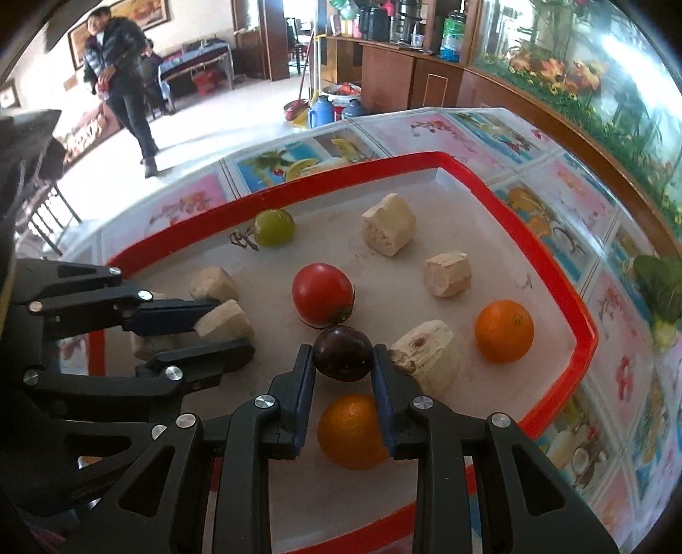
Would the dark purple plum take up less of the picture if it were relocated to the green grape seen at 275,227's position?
Yes.
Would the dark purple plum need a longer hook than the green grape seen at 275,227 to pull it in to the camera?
No.
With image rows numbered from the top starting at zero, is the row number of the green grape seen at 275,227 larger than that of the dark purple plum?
No.
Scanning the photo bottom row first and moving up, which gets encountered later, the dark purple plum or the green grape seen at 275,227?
The green grape.
